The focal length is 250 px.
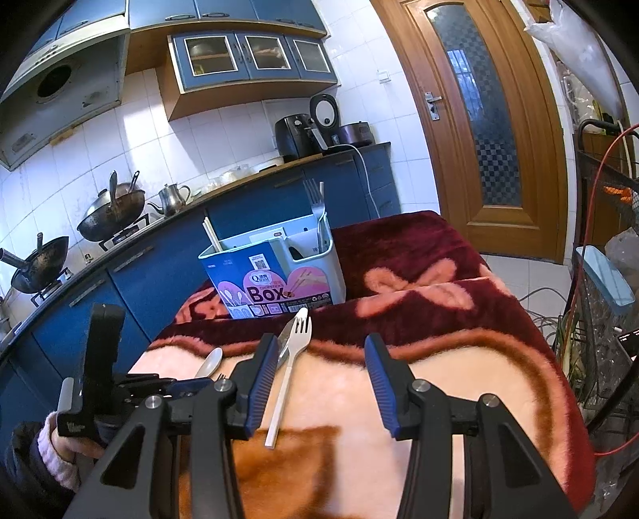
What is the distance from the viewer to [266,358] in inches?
3.93

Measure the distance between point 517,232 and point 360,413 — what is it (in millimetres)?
1493

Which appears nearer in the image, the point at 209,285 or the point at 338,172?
the point at 209,285

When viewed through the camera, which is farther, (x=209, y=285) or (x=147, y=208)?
(x=147, y=208)

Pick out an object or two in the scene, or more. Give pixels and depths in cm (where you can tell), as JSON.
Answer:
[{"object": "wooden door", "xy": [487, 132], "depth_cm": 93.1}, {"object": "white fork", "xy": [288, 367], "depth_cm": 24.1}, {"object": "blue counter", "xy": [248, 204], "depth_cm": 83.5}, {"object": "wire rack", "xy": [614, 198]}, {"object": "blanket", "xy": [459, 391]}]

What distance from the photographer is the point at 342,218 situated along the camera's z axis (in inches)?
47.17

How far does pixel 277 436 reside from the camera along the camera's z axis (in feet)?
0.558

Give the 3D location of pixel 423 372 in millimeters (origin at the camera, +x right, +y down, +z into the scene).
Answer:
(88, 82, 186)

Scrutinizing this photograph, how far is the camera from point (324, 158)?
1.049 m

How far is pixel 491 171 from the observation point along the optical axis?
1.045 m

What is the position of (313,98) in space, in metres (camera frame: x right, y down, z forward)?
(-0.045, -1.164, 1.291)

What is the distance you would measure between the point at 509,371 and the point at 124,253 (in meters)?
0.857

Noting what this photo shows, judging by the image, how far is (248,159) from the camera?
1.307m

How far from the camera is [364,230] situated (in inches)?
21.43

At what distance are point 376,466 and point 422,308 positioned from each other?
0.178 meters

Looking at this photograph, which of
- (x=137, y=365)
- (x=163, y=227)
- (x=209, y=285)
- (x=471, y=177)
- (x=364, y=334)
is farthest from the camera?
(x=471, y=177)

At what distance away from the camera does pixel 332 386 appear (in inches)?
8.09

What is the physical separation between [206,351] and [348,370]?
207 millimetres
